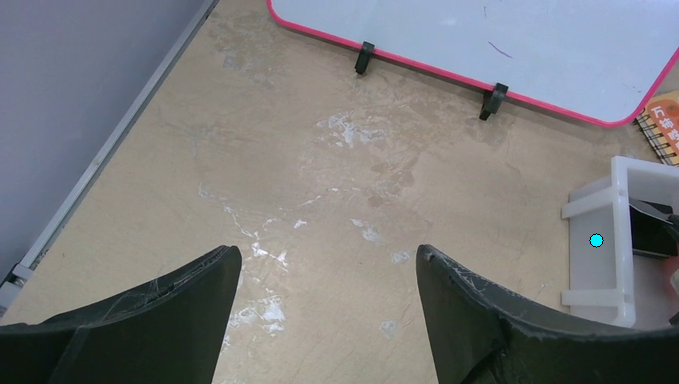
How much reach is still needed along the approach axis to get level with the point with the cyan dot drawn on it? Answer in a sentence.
In the pointing direction, the distance still to close between the jaws and the point with the cyan dot drawn on it is 9.8 cm.

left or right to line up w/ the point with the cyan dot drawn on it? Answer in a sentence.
Relative to the end effector, the point with the cyan dot drawn on it falls on the right.

